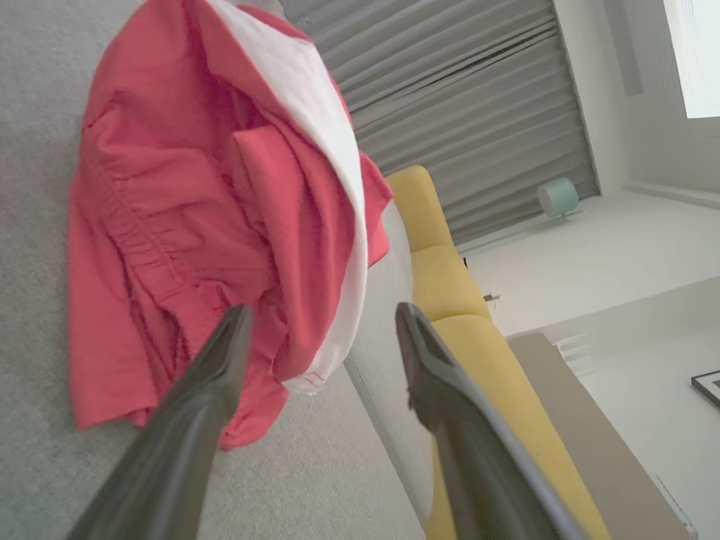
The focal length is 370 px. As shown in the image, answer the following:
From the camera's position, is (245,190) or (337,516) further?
(337,516)

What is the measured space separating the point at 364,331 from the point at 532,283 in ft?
6.609

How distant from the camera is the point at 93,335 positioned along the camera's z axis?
12.8 cm

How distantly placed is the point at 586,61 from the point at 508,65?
1.902 ft

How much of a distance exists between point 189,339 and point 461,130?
3632 mm

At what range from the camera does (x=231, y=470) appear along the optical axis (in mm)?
198

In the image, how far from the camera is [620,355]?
1.917m

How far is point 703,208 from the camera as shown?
247.6cm

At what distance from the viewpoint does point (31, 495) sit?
0.106 meters

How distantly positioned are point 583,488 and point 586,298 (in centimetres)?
138.1

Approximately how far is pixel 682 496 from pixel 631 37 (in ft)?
9.841

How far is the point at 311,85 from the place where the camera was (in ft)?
0.456

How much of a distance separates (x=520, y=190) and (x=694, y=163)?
1.193 meters

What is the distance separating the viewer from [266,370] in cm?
17.3

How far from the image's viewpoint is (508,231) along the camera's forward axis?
3519mm

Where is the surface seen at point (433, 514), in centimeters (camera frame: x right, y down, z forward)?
(16.8, 56.2, 82.9)

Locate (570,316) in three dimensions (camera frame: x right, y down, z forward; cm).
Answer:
(104.6, 23.3, 192.2)

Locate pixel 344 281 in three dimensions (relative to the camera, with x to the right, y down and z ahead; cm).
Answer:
(-0.7, 0.5, 15.2)

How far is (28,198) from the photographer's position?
0.139 m

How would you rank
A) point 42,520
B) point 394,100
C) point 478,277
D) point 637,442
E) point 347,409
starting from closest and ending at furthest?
1. point 42,520
2. point 347,409
3. point 637,442
4. point 478,277
5. point 394,100

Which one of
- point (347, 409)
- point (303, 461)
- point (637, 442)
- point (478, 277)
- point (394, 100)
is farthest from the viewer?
point (394, 100)

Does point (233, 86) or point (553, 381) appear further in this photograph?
point (553, 381)

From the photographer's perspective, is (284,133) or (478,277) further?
(478,277)
